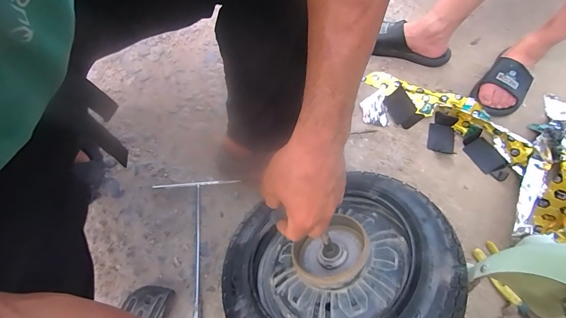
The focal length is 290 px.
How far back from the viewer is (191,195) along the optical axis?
0.636m

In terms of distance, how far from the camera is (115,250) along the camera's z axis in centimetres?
58.4

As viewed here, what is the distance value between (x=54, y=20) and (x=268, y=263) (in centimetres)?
43.6

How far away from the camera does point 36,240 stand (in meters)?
0.380

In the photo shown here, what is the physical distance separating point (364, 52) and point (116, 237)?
58.8 centimetres

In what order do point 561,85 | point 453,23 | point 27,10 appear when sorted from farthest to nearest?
point 561,85, point 453,23, point 27,10

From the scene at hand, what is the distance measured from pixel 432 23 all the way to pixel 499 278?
59.4cm

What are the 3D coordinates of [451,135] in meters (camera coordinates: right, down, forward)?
(0.420, -0.059, 0.732)

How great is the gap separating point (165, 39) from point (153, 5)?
472 millimetres

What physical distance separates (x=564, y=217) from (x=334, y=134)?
54.8 cm

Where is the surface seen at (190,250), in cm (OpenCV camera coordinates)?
(-18.6, 18.3, 59.0)

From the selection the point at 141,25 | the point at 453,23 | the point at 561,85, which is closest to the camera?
the point at 141,25

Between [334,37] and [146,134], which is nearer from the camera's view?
[334,37]

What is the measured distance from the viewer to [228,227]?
61.6 cm

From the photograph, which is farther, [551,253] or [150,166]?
[150,166]

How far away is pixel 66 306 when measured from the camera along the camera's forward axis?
29.4 centimetres

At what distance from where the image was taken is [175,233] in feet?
1.978

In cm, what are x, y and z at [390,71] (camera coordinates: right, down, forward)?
(29.9, -24.3, 82.0)

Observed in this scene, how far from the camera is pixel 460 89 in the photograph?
31.04 inches

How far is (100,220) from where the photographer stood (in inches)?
23.89

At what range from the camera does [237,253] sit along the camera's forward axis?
1.699ft

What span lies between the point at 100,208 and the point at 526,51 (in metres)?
1.078

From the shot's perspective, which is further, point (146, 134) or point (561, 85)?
point (561, 85)
